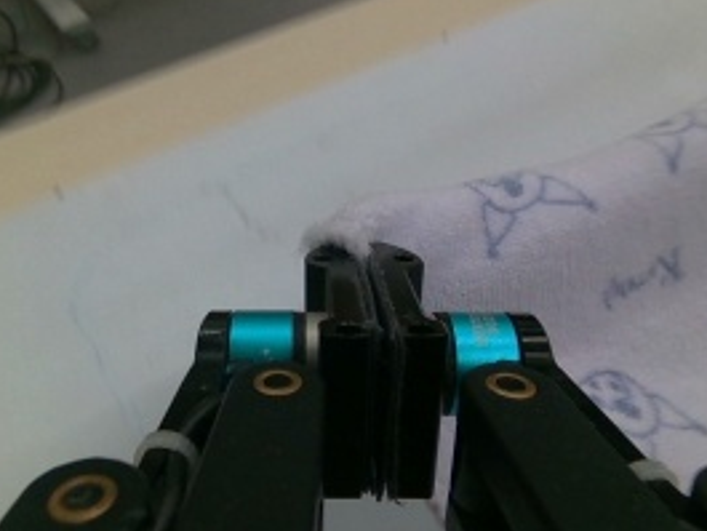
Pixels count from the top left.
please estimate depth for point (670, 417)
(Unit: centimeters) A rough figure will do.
18cm.
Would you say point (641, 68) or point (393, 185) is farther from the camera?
Point (641, 68).
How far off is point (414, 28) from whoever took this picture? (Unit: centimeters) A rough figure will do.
31cm.
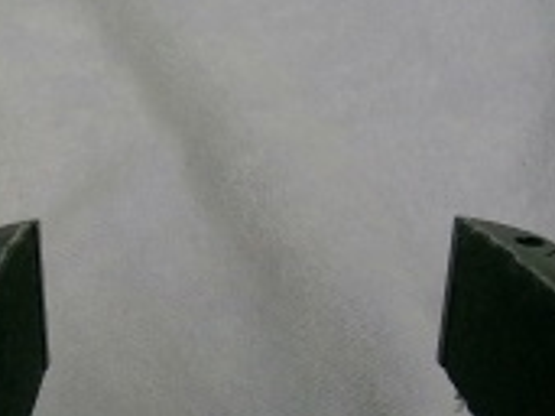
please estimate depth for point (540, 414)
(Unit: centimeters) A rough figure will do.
8cm.
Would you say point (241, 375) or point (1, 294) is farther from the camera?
Point (241, 375).
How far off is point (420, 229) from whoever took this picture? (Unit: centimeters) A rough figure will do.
18cm.
